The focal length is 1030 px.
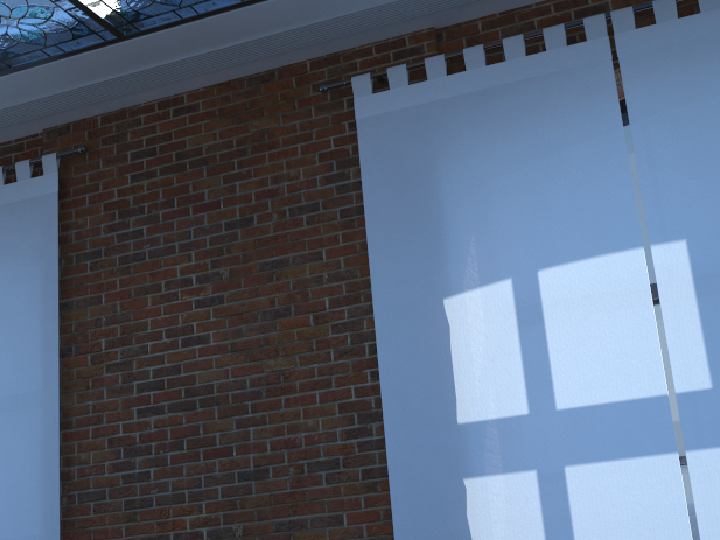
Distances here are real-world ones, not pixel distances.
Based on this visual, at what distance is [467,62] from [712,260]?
156 centimetres

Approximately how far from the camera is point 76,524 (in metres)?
5.44

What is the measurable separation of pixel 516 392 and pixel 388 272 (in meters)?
0.87

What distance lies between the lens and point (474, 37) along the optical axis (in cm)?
529

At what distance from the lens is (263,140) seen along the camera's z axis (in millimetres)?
5574

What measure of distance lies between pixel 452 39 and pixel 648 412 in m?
2.16

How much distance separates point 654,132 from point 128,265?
2860 millimetres

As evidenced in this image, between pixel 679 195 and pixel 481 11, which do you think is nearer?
pixel 679 195

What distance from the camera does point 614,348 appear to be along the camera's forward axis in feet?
14.9

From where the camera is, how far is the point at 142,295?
5624mm

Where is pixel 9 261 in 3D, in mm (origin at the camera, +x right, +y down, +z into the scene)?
(-1976, -46, 5913)

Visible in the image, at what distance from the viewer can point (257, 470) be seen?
513cm

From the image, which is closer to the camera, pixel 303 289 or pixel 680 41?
pixel 680 41

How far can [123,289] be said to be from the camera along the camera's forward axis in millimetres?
5679

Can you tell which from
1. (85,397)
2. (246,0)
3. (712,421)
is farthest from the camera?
(85,397)

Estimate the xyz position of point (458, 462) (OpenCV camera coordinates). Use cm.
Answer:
(45, 88, 469)

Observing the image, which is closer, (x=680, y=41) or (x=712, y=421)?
(x=712, y=421)

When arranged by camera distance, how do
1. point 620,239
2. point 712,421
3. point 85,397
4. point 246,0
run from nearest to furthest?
1. point 712,421
2. point 620,239
3. point 246,0
4. point 85,397

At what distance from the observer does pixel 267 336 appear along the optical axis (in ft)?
17.3

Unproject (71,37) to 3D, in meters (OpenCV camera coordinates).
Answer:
(-1.44, -1.16, 5.21)

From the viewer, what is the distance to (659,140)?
469cm

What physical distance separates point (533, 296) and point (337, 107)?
4.98ft

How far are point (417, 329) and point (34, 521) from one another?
7.50 feet
